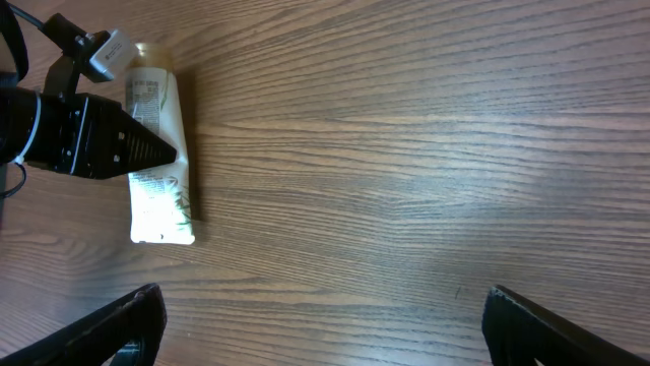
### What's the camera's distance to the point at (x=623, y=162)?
9.0 inches

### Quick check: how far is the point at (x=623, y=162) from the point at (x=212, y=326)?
15.8 inches

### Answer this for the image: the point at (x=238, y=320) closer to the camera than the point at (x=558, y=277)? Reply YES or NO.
NO

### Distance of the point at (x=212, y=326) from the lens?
14.4 inches

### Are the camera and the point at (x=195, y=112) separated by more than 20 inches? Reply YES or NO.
NO

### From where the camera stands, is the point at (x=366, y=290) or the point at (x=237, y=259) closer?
the point at (x=366, y=290)

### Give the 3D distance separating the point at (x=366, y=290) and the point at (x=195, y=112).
11.0 inches

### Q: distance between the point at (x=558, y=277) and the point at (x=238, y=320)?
11.7 inches

